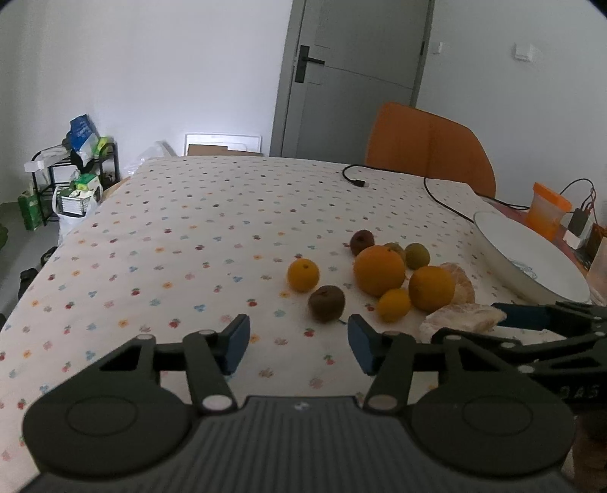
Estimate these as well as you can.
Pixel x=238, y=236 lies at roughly 26.6 cm from the camera.
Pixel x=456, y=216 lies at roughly 40.9 cm from the camera.
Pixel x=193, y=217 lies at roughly 28.5 cm from the camera.
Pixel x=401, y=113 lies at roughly 69.7 cm from the camera.
